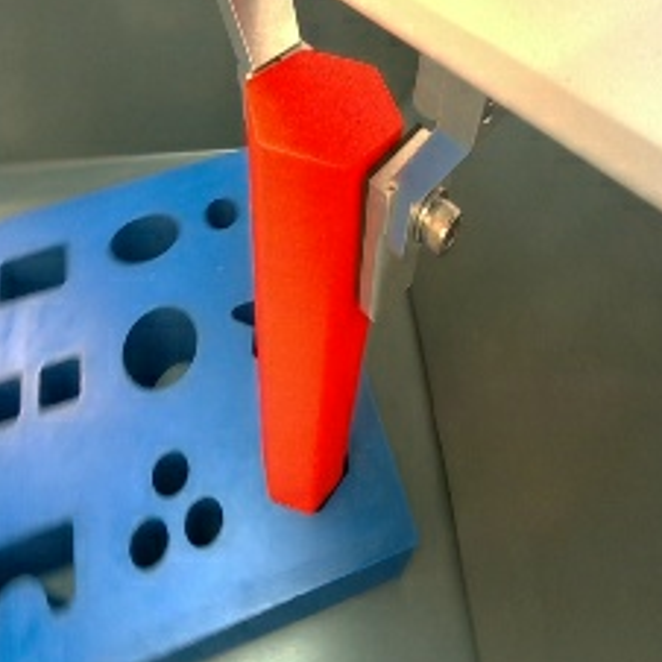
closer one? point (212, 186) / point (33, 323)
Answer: point (33, 323)
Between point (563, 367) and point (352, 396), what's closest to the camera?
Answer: point (352, 396)
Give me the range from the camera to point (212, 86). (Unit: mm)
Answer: ~374 millimetres
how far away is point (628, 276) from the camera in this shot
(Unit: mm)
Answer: ~219 millimetres
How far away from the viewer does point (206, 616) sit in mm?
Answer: ~198 millimetres
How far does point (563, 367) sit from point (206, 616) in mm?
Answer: ~191 millimetres
